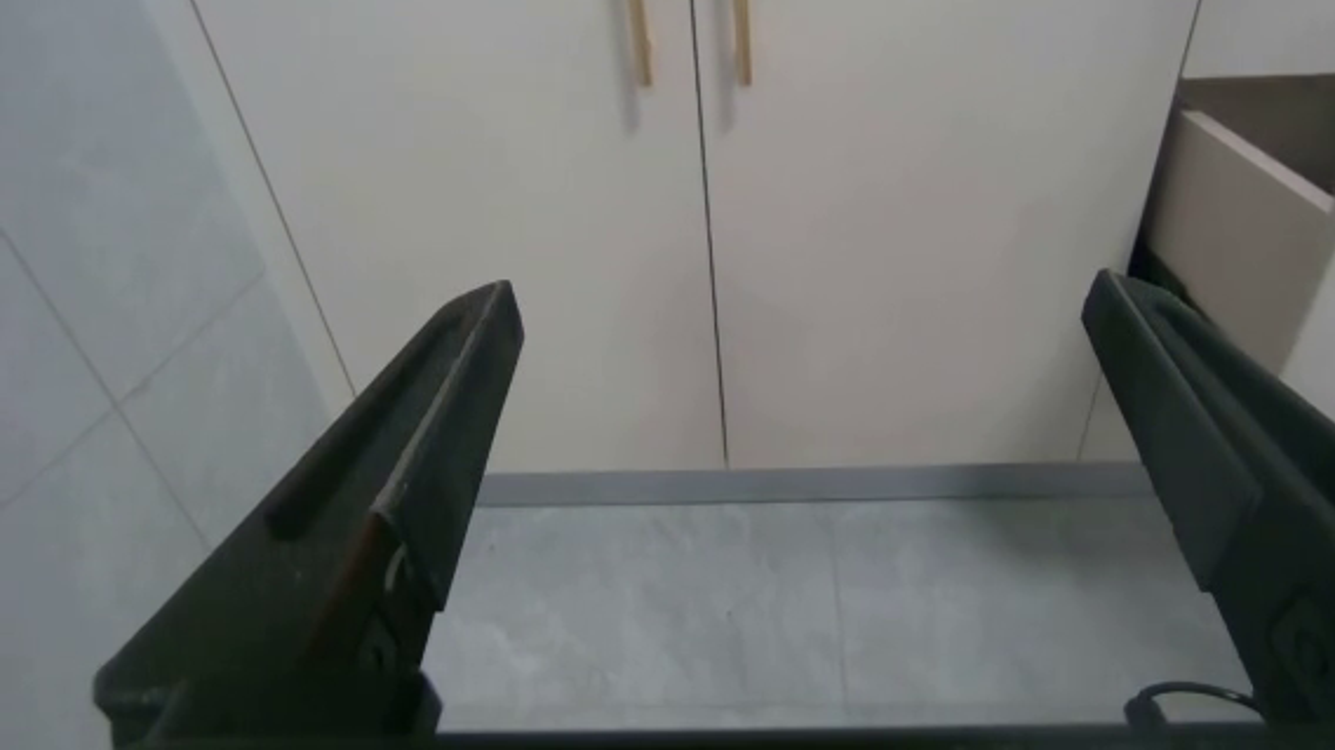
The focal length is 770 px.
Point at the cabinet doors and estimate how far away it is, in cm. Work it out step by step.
Location: (682, 116)
Edge pixels: (276, 198), (700, 166)
Span in pixels = sqrt((700 - 276)**2 + (198 - 166)**2) = 425 px
Physical span ~ 38.5 cm
Depth = focal length * physical span / span in pixels = 770 * 38.5 / 425 = 69.8 cm
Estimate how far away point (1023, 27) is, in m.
0.61
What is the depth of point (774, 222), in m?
0.71
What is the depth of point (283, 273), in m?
0.73
